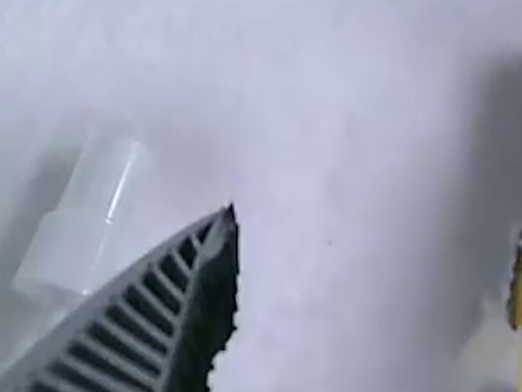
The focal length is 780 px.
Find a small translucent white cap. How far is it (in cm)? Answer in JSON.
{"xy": [75, 254], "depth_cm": 17.9}
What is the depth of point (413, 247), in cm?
21.0
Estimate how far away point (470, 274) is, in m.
0.210
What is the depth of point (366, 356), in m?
0.193
